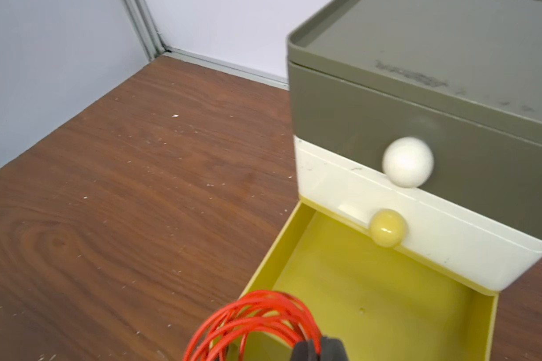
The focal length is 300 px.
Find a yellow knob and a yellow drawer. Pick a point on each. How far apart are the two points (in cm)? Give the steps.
Yellow knob: pixel (387, 228), depth ≈ 22.6 cm
Yellow drawer: pixel (411, 321), depth ≈ 29.7 cm
Difference across the image ≈ 10.5 cm
Depth difference = 29.7 − 22.6 = 7.1 cm
Total distance = √(difference across the image² + depth difference²) = √(10.5² + 7.1²) = 12.7 cm
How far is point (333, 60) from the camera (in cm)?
17.4
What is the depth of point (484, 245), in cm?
20.8
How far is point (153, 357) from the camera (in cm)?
28.8
